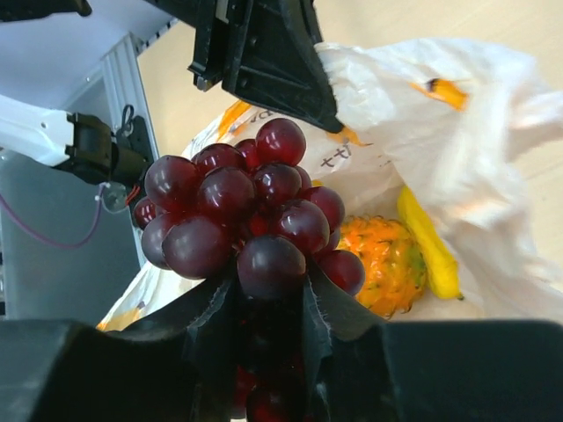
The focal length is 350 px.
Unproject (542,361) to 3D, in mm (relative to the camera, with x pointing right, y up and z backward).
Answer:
(23, -13, -31)

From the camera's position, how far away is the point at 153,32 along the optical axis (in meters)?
0.68

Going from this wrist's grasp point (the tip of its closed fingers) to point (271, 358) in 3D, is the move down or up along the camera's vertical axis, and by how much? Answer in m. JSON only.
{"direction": "down", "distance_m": 0.028}

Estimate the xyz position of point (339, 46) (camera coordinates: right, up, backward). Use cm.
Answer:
(3.4, 10.2, -21.1)

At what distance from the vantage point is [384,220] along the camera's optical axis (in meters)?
0.33

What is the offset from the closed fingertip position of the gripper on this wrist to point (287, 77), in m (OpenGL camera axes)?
(0.008, 0.108, -0.077)

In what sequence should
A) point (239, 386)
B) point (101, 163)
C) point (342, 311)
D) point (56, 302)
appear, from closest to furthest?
point (342, 311)
point (239, 386)
point (101, 163)
point (56, 302)

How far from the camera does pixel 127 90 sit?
2.149 feet

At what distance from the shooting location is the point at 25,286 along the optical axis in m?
0.73

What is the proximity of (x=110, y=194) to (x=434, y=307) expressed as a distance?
560mm

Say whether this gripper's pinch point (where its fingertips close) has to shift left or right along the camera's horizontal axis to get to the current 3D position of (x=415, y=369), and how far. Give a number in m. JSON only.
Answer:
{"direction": "right", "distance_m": 0.017}

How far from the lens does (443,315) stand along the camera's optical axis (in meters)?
0.35

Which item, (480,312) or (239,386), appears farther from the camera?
(480,312)

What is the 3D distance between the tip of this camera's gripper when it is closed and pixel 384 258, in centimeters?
18.1

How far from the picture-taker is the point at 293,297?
0.369 ft

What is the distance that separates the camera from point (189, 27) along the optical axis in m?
0.60

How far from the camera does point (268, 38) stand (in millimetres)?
212

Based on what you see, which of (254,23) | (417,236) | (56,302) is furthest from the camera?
(56,302)

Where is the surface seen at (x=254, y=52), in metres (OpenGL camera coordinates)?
(-0.018, 0.101, -0.217)

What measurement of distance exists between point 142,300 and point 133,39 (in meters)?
0.63

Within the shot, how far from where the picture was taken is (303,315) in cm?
9.7

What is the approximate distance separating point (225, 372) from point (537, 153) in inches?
14.69

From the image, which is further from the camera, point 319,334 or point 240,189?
point 240,189

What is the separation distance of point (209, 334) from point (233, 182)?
0.204ft

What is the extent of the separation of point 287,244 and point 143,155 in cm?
55.1

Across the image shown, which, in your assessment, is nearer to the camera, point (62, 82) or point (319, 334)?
point (319, 334)

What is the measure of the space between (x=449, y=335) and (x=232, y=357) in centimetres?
8.6
